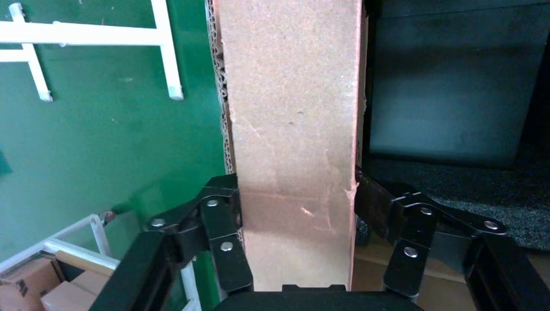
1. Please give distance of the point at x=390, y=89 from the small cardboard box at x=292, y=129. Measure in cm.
Somewhere around 29.7 centimeters.
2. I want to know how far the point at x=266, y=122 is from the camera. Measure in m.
Close to 0.126 meters.
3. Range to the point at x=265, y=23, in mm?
Approximately 114 millimeters.
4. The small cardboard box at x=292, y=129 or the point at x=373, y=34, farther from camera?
Looks like the point at x=373, y=34.
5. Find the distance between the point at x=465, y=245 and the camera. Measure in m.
That's 0.102 meters.
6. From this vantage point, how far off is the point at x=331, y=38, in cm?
I'd say 11.0 centimeters.
